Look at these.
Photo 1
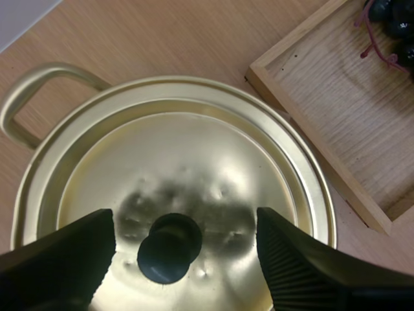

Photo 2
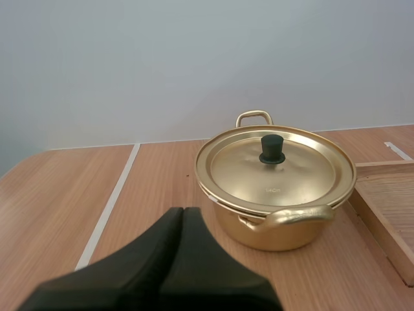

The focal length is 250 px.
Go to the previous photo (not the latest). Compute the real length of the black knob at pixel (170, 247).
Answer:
3.3 centimeters
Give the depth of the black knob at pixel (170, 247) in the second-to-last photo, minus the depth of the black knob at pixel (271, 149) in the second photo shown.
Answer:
-15.5 centimeters
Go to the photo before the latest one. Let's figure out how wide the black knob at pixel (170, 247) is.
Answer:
2.3 centimeters
